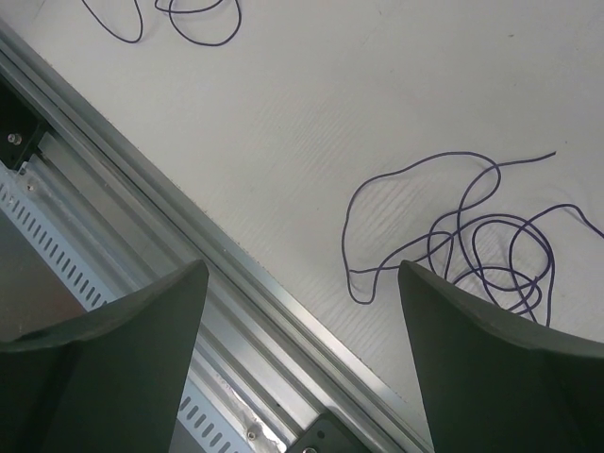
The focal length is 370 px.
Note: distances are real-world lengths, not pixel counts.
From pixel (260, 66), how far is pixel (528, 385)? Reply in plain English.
It's about 12.7 inches.
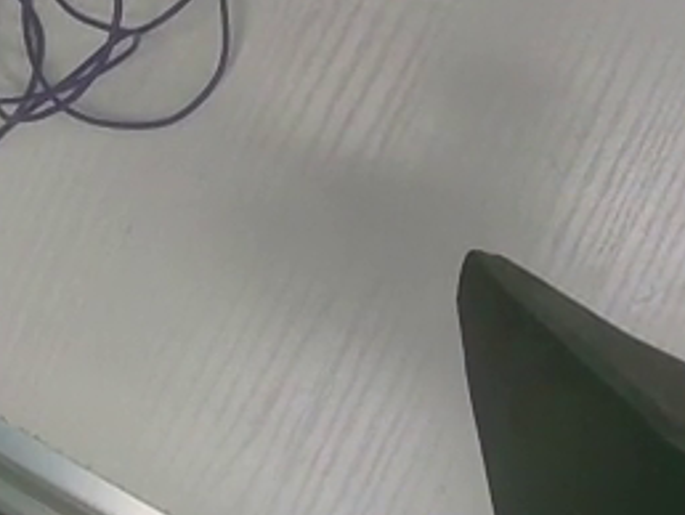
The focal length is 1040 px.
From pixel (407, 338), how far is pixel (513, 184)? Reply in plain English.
It's about 2.0 inches.
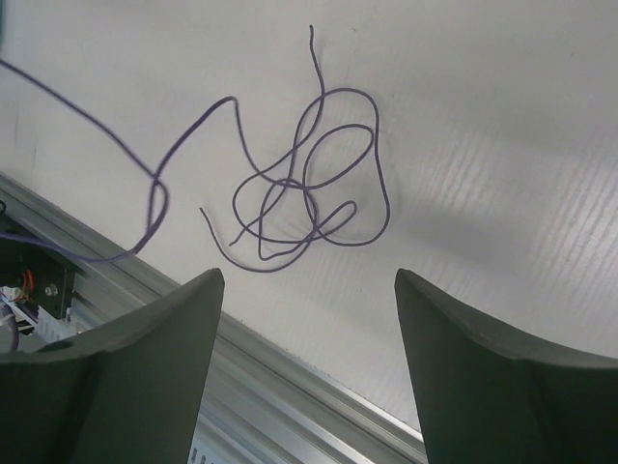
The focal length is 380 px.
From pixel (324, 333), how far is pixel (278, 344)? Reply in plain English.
It's about 1.7 inches.
